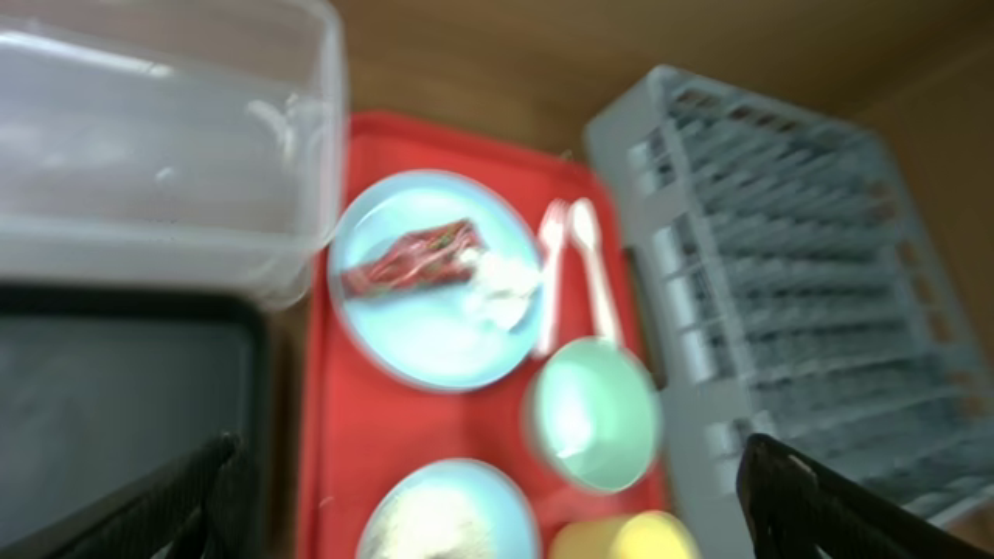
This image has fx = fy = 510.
- the red snack wrapper sideways correction: Left by 6.1 centimetres.
- TCP to the red snack wrapper along tool axis: 28.7 centimetres.
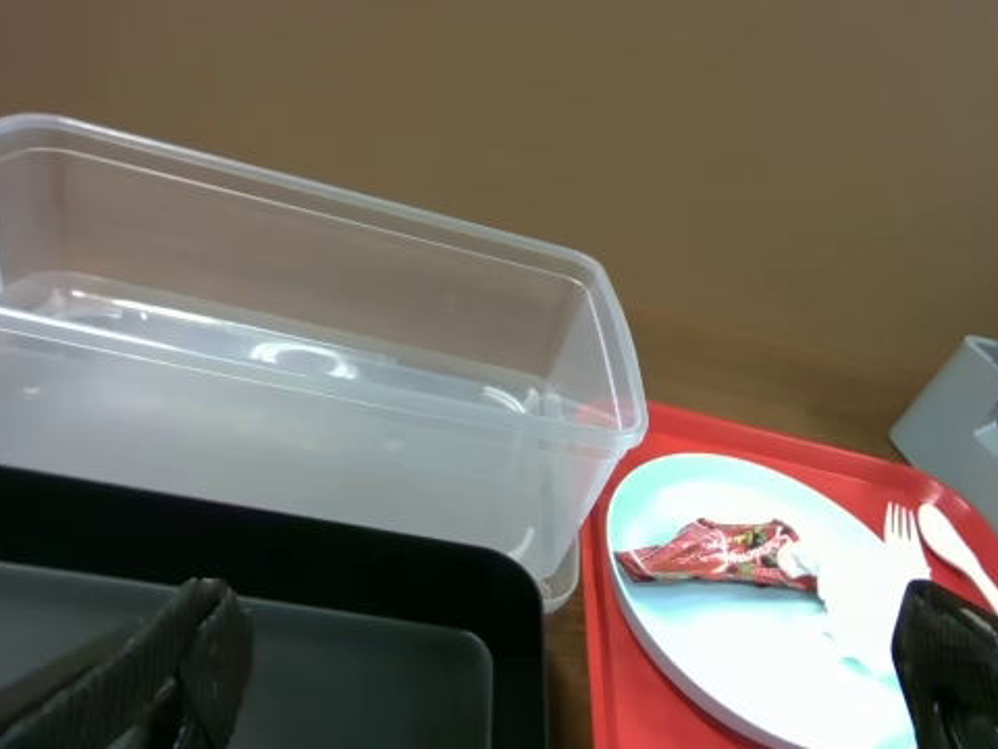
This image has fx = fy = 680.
- the red snack wrapper sideways correction: Right by 7.4 centimetres.
- TCP to the red snack wrapper along tool axis: 19.8 centimetres.
